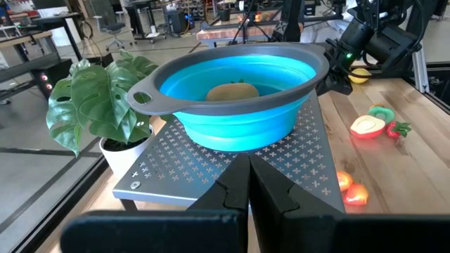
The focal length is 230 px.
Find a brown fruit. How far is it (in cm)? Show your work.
Position in the image: (232, 91)
Endpoints: (208, 93), (257, 90)
Size in the image = sqrt((257 - 208)^2 + (93 - 90)^2) = 49 px
Actual size: about 6.2 cm
Depth = focal length * actual size / size in the image = 230 * 6.2 / 49 = 29.1 cm
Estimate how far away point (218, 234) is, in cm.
3.5
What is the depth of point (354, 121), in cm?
52.0
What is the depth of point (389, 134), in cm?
45.2
